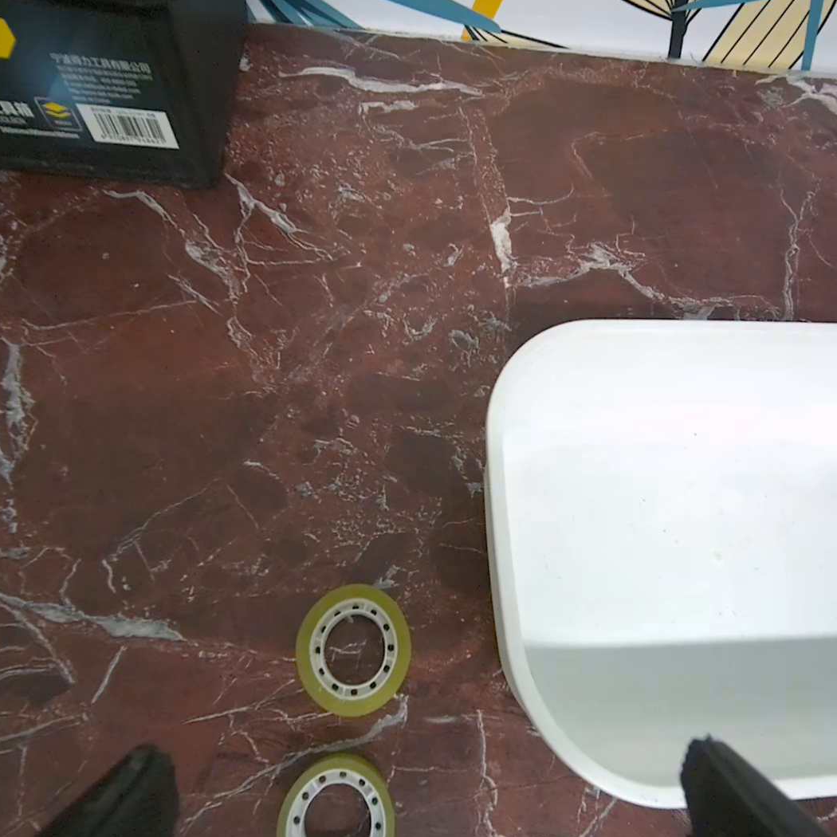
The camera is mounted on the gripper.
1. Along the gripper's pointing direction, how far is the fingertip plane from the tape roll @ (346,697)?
Roughly 0.09 m ahead of the tips.
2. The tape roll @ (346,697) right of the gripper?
No
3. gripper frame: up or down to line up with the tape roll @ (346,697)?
You'd move down.
